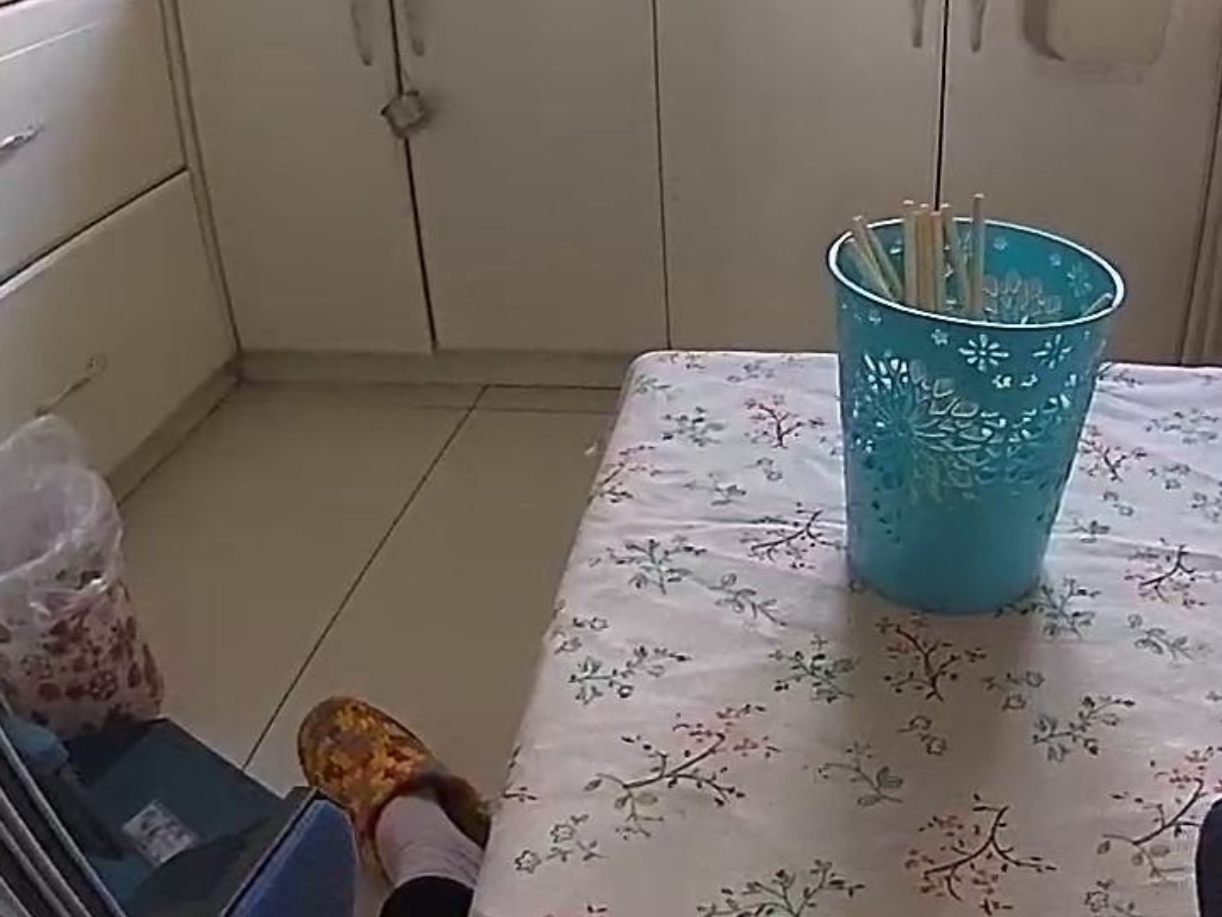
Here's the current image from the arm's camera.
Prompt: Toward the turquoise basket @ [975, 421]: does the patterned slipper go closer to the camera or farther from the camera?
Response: closer

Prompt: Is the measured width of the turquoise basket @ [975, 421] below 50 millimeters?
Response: no

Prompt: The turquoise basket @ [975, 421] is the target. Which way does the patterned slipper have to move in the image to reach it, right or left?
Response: right

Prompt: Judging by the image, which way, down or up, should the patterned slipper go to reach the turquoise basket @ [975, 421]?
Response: up

